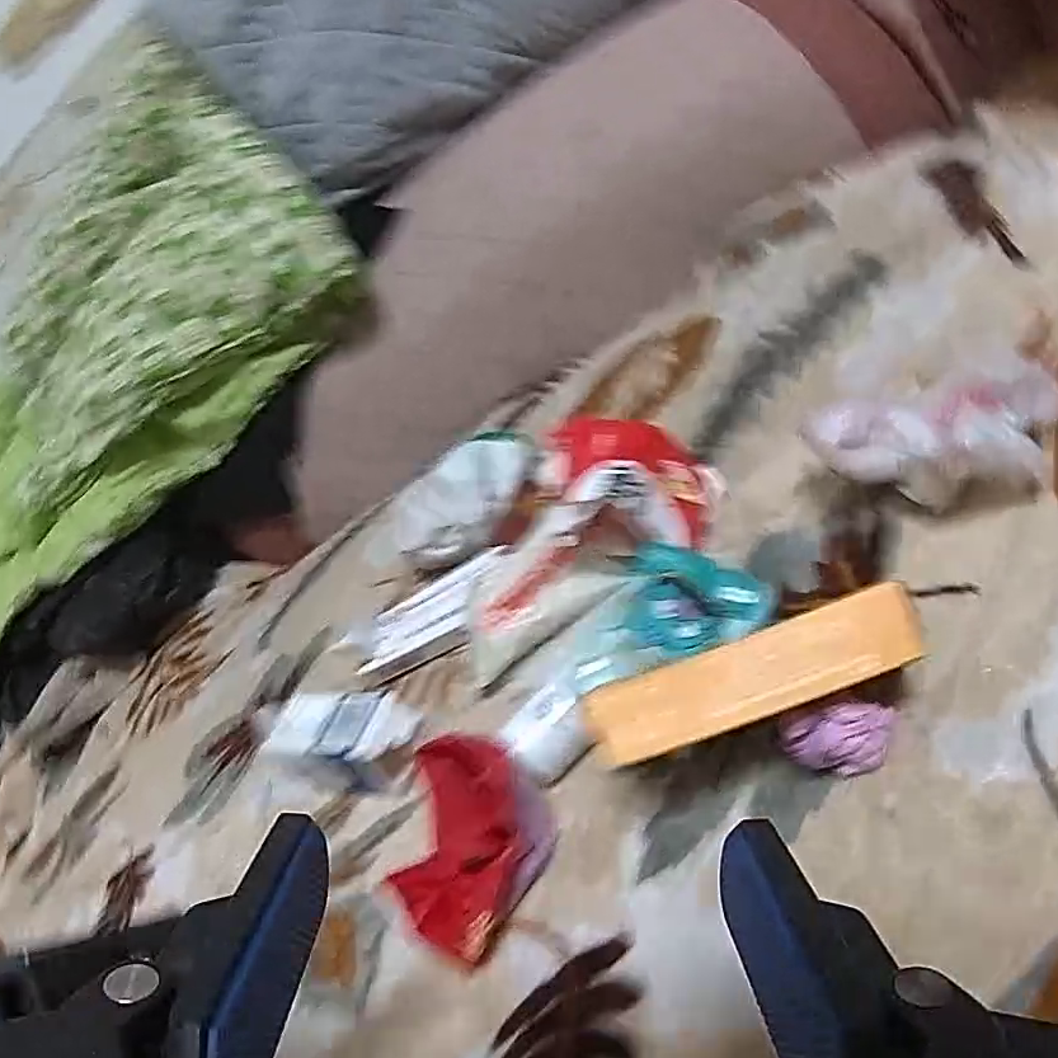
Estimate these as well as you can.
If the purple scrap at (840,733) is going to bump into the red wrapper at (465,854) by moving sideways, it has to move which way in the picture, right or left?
left
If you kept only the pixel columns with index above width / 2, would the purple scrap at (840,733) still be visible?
yes
